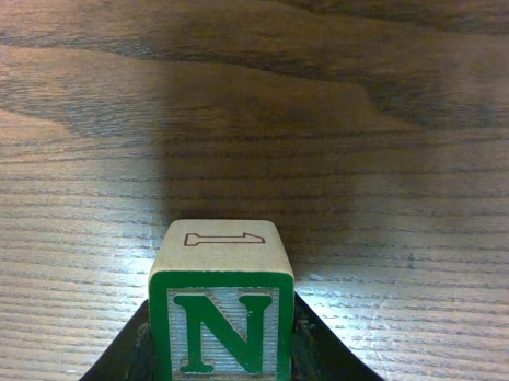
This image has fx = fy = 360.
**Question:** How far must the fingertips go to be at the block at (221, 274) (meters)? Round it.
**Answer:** 0.03m

